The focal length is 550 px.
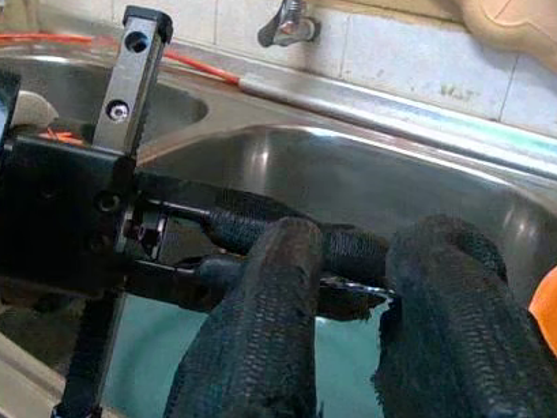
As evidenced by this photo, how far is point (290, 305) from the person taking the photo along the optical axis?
0.237 ft

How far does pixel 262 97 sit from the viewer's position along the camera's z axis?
662 mm

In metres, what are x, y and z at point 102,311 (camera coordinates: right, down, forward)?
(-0.050, 0.029, 0.162)

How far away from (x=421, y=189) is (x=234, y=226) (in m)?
0.40

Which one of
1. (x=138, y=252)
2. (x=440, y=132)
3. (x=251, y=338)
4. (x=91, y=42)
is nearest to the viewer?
(x=251, y=338)

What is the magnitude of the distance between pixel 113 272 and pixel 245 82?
540mm

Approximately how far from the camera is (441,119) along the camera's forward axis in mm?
567

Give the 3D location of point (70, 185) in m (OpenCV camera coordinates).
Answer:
(-0.051, -0.006, 0.137)

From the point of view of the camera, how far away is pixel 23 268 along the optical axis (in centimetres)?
13.7

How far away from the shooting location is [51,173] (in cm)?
13.4

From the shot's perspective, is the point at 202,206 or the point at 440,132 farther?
the point at 440,132

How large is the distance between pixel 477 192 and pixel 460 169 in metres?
0.03

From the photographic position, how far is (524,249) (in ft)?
1.50

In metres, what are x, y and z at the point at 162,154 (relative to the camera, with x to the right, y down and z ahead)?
(-0.103, -0.049, 0.496)

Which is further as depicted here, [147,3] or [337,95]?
[147,3]

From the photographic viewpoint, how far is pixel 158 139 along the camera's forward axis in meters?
0.52

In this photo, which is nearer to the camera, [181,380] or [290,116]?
[181,380]

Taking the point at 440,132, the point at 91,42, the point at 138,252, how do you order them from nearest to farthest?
the point at 138,252
the point at 440,132
the point at 91,42

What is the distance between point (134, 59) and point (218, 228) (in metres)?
0.05

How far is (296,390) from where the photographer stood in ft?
0.20

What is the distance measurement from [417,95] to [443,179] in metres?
0.13

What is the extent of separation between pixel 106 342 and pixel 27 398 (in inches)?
4.23

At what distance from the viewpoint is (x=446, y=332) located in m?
0.07
